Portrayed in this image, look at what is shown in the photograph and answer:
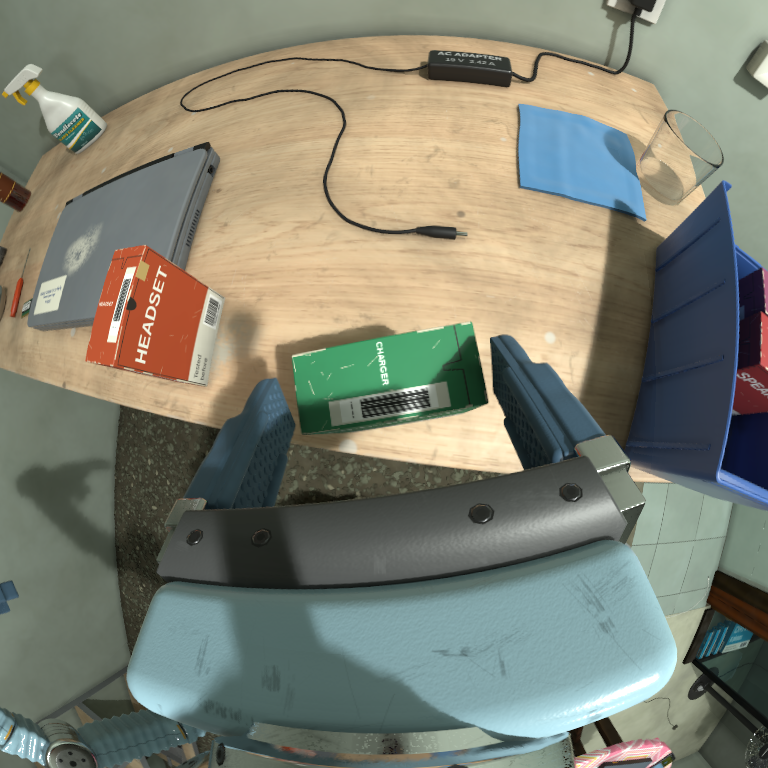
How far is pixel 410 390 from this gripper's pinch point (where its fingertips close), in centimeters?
1.2

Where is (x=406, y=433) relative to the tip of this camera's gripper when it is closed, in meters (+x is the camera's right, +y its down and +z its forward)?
(0.017, 0.040, 0.121)

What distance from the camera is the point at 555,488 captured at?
2.28 inches

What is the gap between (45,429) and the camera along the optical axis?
88.2cm

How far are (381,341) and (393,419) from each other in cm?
3.7

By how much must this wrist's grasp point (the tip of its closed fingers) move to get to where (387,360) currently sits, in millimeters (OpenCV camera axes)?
(1, -11, 8)

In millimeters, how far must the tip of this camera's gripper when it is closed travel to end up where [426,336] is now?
30

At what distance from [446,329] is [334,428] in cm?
7.0

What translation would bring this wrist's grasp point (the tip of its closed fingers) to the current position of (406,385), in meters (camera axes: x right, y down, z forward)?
(0.009, 0.001, 0.005)

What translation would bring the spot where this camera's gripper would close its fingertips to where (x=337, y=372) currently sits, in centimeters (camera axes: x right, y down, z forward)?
(-2.3, -0.5, 1.0)

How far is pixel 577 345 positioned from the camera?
266mm

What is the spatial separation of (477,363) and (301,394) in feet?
0.278

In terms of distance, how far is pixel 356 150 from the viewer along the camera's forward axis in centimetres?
31.8

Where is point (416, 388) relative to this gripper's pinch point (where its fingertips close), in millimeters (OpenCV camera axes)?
(14, 2, 4)

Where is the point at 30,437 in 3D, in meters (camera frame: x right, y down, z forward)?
(-1.338, 0.202, 0.806)

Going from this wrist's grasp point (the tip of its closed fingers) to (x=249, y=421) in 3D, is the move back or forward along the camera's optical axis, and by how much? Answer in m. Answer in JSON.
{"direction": "back", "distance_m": 0.031}

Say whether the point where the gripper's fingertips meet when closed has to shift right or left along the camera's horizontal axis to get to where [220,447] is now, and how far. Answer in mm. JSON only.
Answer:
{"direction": "left", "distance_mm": 58}

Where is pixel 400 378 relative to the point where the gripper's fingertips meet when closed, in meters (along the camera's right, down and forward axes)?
(0.007, -0.003, 0.006)

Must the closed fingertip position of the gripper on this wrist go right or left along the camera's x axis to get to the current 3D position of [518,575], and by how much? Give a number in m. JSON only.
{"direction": "right", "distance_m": 0.020}

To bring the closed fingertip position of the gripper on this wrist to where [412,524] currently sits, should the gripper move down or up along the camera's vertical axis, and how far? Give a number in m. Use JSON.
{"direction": "down", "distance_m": 0.026}
